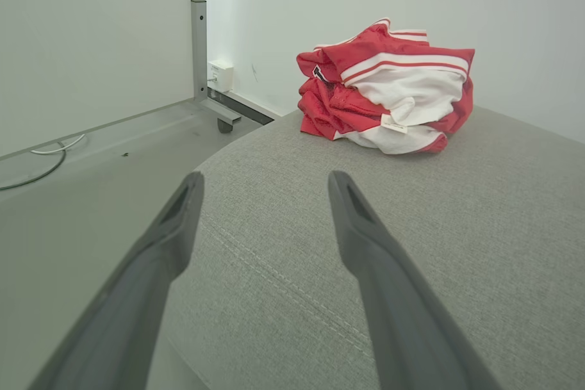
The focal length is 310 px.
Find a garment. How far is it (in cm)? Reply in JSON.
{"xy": [390, 89], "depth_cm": 30.4}
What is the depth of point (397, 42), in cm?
31.7
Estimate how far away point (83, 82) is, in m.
0.673
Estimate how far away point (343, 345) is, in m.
0.202
